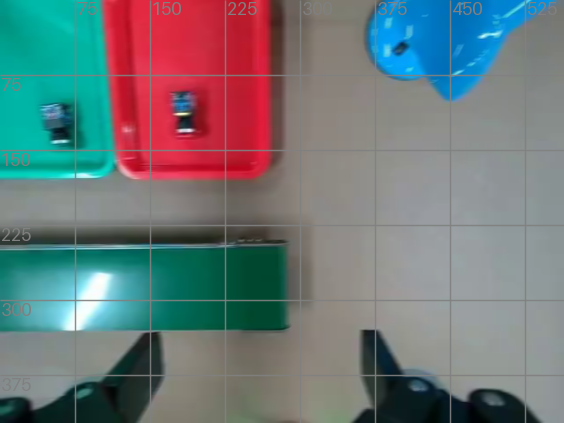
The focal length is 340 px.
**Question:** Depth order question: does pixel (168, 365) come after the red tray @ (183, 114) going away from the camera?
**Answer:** Yep.

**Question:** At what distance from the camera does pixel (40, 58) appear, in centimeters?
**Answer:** 57.6

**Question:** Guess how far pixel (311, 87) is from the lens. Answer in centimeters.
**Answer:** 58.3

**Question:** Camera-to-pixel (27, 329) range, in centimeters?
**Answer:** 59.3

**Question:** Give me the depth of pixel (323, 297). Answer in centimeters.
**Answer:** 65.3

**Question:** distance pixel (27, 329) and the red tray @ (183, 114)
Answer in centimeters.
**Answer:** 46.7

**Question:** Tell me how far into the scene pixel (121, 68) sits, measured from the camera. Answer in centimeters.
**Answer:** 56.2

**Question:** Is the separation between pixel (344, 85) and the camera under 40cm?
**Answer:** Nope.

